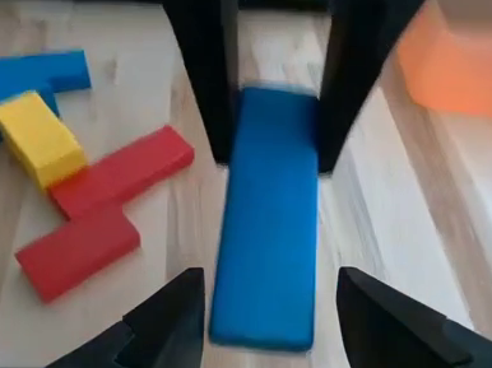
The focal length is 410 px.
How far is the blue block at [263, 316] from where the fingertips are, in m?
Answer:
~0.016 m
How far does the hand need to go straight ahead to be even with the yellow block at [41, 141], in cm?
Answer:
~14.4 cm
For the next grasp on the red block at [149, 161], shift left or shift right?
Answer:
left
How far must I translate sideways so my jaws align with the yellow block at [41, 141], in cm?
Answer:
12.2 cm to the left
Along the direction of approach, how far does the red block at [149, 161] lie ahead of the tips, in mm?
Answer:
~159 mm
